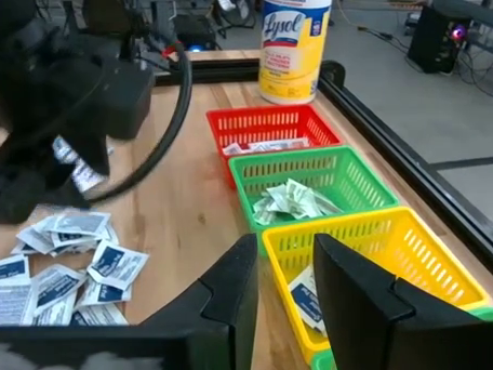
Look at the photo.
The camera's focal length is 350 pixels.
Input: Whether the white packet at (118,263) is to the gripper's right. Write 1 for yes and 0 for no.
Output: 0
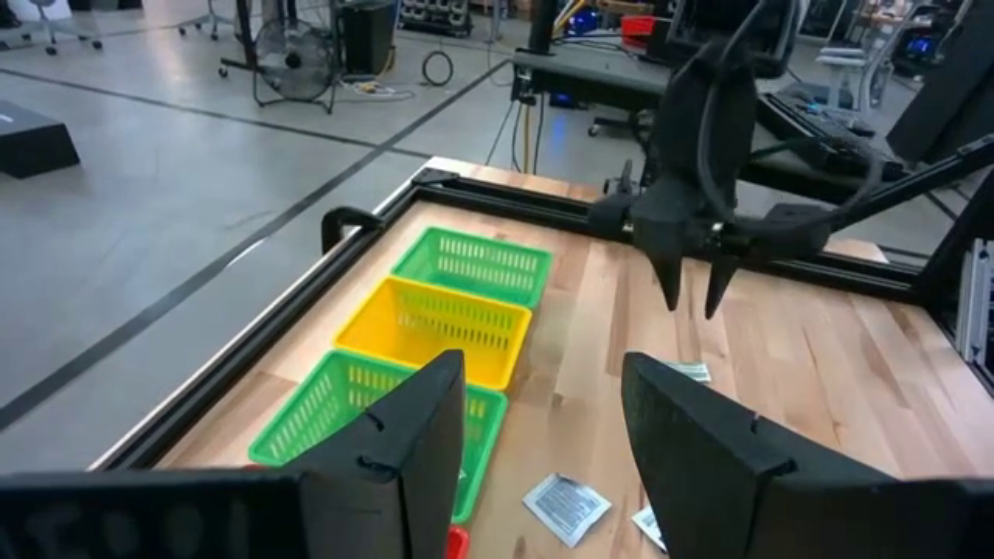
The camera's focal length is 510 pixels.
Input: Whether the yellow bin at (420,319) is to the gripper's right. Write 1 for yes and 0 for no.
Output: 0
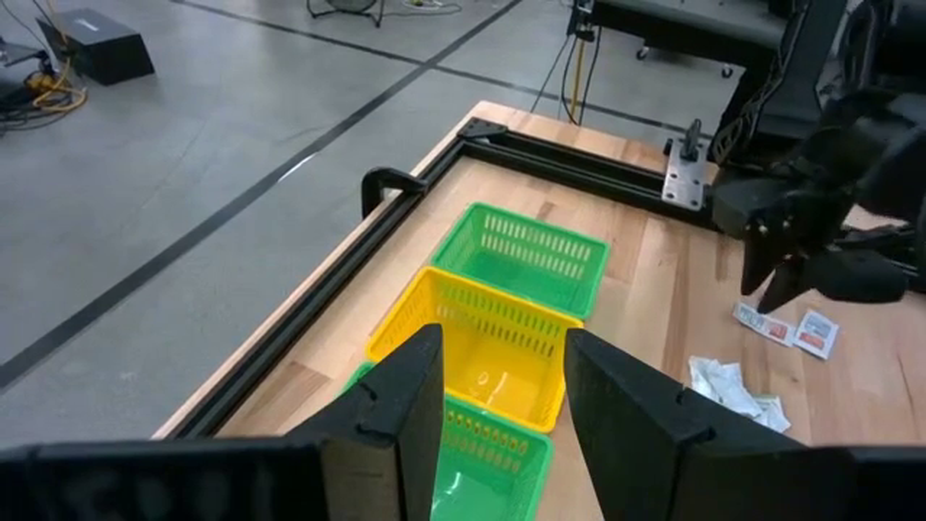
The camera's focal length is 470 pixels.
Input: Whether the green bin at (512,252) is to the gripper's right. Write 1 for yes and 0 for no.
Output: 1
